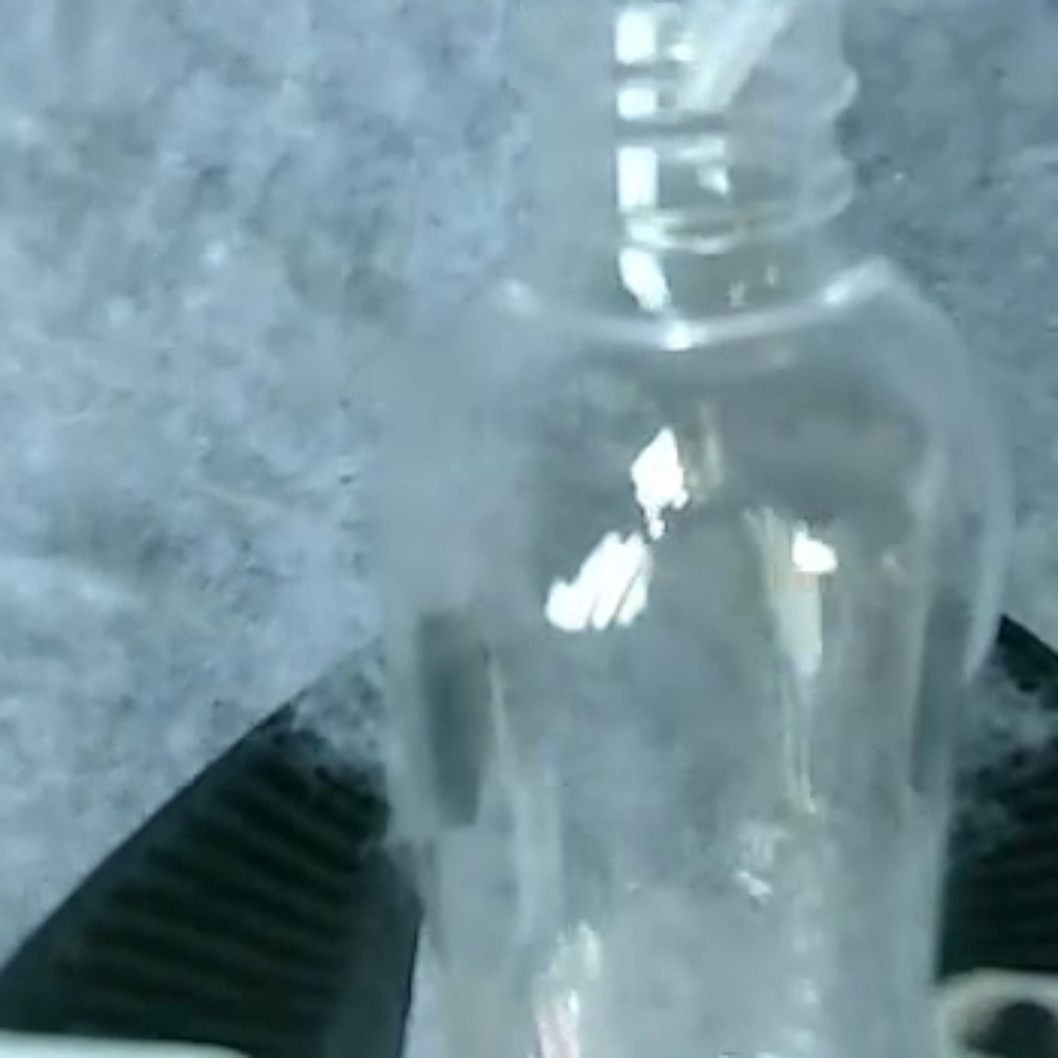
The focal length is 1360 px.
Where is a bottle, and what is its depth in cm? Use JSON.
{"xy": [696, 491], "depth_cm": 11.4}
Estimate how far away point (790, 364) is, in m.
0.111
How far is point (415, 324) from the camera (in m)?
0.110
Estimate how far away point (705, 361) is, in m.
0.110
